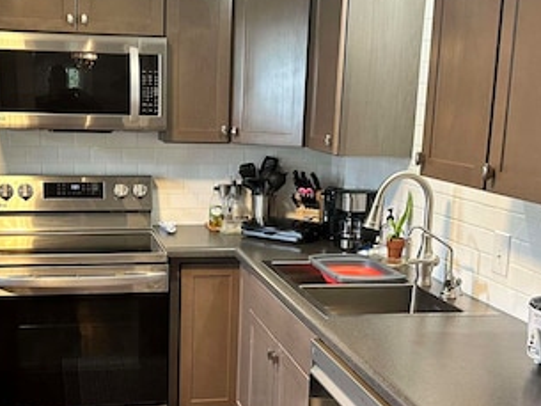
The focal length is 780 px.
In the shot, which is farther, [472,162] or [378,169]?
[378,169]

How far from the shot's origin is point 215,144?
12.7 feet

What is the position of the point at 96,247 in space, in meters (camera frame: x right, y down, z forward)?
(-0.80, 0.20, 3.53)

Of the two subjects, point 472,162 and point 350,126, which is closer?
point 472,162

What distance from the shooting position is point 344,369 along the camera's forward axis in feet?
6.62

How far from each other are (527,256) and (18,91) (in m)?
2.16

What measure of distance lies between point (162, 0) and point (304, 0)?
0.63 metres

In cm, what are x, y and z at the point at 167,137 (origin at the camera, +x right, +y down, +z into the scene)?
(-48, -30, 363)

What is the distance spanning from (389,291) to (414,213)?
1.68 feet

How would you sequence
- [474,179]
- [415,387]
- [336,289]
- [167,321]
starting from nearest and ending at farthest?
1. [415,387]
2. [474,179]
3. [336,289]
4. [167,321]

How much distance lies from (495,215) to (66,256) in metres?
1.70

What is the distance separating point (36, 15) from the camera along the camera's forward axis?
332 cm

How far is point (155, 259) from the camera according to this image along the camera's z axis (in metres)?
3.24

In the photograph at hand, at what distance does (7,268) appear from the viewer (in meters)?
3.09

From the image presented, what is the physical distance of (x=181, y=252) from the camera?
3.29 metres

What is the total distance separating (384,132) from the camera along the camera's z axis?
10.3 ft

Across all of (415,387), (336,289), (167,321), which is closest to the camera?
(415,387)

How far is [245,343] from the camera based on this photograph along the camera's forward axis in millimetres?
3255

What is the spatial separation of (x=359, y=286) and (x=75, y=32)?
167 cm

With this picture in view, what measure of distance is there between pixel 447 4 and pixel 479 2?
18cm

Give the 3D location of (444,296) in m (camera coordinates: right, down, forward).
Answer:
(0.58, 0.32, 2.63)

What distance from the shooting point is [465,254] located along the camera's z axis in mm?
2739

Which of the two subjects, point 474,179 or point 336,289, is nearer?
point 474,179
